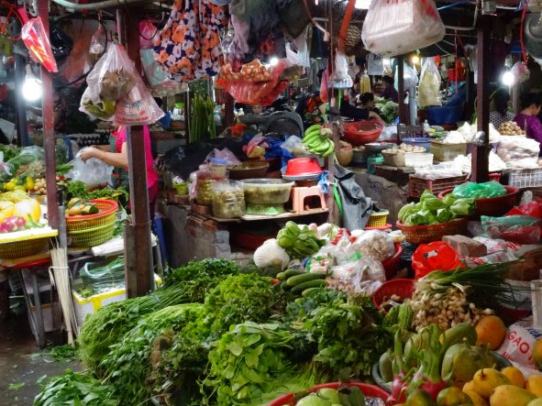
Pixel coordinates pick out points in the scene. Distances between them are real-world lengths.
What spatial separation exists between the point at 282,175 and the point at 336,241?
289cm

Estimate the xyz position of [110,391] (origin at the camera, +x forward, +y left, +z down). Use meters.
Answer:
(3.99, 0.93, 1.11)

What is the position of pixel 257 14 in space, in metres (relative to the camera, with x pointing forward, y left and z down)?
(3.45, 0.07, -1.04)

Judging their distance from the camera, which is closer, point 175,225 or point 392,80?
point 175,225

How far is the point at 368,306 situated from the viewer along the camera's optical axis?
3398 mm

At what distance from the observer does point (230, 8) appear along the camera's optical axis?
351 cm

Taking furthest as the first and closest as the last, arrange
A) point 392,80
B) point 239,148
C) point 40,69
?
point 392,80 > point 239,148 > point 40,69

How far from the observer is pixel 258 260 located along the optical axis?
482 centimetres

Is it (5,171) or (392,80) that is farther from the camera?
(392,80)

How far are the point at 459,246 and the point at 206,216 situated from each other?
3.60 metres

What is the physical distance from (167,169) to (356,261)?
15.1 feet

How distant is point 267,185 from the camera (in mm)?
6598

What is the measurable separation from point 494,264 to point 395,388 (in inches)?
37.3

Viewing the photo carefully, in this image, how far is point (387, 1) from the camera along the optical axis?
284 centimetres

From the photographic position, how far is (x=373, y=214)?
294 inches

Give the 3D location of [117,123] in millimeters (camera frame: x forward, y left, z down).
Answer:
(5015, 1158, -622)

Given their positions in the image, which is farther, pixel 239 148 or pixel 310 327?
pixel 239 148

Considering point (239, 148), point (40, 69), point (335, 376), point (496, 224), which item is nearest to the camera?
point (335, 376)

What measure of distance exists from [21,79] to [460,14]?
678 cm

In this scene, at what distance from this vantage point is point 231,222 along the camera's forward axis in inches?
265

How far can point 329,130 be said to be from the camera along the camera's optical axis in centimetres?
755

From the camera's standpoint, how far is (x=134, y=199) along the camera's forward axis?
5.17 m

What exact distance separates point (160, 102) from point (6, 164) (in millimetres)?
3929
